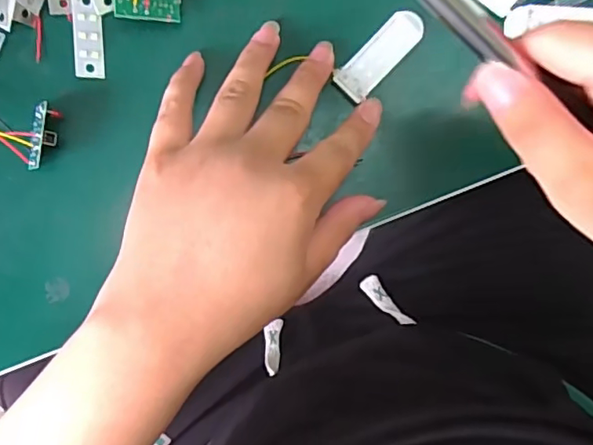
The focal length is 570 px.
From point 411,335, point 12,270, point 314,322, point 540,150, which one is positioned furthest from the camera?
point 314,322

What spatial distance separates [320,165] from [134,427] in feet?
0.490

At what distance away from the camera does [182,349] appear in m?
0.243

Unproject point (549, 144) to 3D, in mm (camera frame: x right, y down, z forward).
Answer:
(100, -31, 248)

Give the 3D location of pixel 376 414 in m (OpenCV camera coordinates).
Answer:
(0.048, 0.119, 0.351)

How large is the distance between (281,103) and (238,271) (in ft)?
0.323

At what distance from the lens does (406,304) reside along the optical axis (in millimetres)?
479

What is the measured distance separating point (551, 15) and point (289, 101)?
6.09 inches

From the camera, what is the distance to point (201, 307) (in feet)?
0.806

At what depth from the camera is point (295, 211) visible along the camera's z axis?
0.857ft

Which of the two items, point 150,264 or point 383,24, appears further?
point 383,24

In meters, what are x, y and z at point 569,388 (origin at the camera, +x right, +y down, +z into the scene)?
(0.198, 0.124, 0.443)

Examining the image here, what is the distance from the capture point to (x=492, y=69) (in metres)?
0.259

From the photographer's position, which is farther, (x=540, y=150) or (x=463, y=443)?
(x=463, y=443)

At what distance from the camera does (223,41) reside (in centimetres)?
32.1

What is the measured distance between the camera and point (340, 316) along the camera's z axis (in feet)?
1.614

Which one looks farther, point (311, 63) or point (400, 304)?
point (400, 304)

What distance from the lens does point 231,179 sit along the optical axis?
0.259 m

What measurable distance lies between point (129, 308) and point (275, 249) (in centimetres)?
7.2

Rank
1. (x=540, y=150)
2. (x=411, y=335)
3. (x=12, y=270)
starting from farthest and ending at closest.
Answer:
(x=411, y=335) > (x=12, y=270) > (x=540, y=150)

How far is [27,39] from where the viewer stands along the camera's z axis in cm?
31.1

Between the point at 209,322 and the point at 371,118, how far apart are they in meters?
0.148

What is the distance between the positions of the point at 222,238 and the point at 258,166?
37mm
